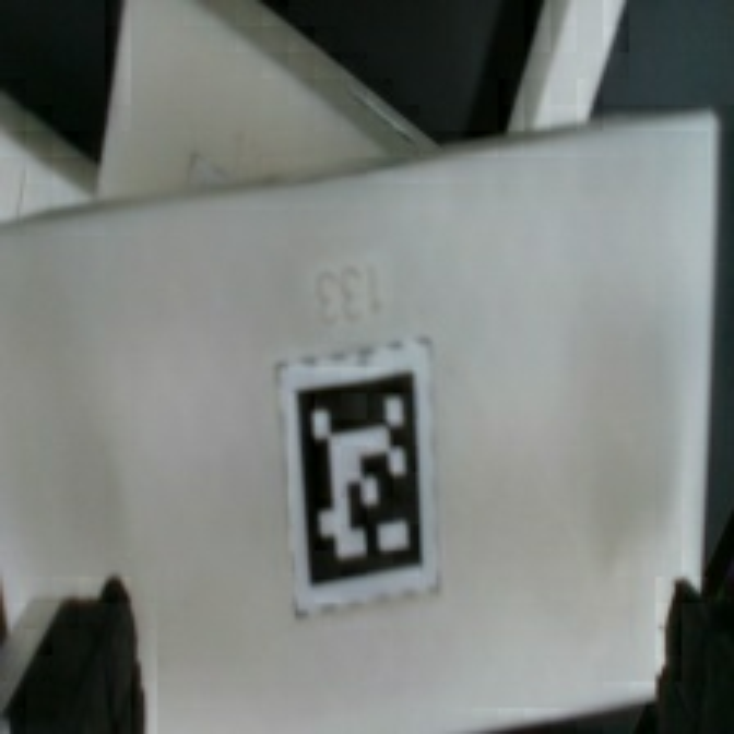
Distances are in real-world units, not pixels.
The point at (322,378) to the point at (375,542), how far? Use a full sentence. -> distance from the point at (322,378) to the point at (375,542) is roughly 0.019 m
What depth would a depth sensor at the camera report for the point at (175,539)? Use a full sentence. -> From the lens, the point at (175,539) is about 0.087 m away.
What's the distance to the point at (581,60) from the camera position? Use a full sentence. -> The camera depth at the point at (581,60) is 0.213 m.
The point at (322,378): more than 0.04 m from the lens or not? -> Yes.
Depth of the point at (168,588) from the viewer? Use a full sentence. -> The point at (168,588) is at a depth of 0.088 m.
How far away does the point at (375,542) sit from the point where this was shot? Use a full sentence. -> The distance between the lens and the point at (375,542) is 0.089 m.
